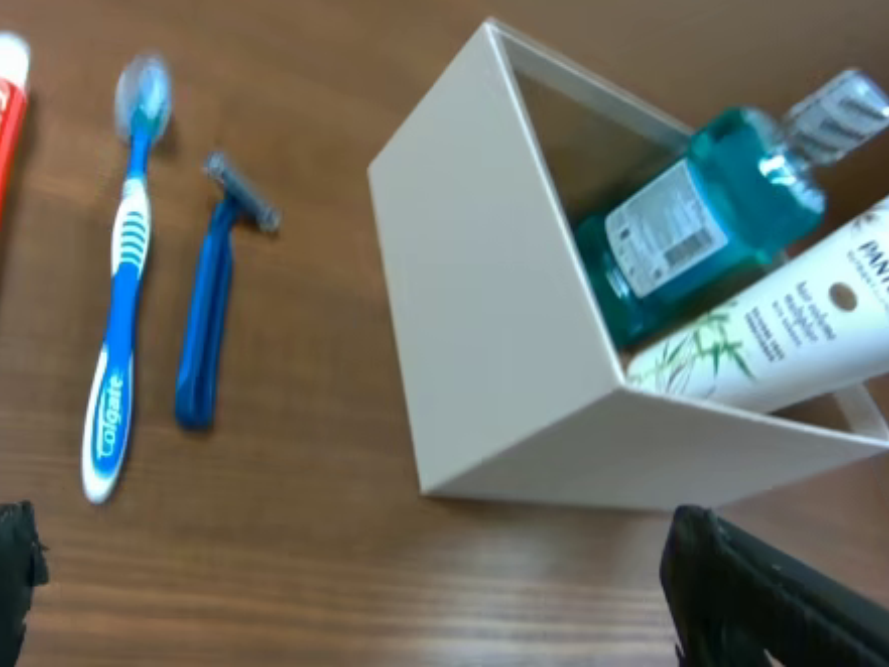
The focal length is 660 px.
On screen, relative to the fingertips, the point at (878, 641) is lower.
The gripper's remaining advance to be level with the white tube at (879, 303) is 15.6 cm.
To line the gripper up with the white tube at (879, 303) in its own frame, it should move 20.5 cm right and 3.7 cm down.
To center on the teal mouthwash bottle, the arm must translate right.
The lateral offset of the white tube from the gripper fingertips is 20.5 cm right.
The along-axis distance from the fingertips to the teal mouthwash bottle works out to 24.6 cm.
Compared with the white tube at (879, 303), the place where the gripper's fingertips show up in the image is lower.
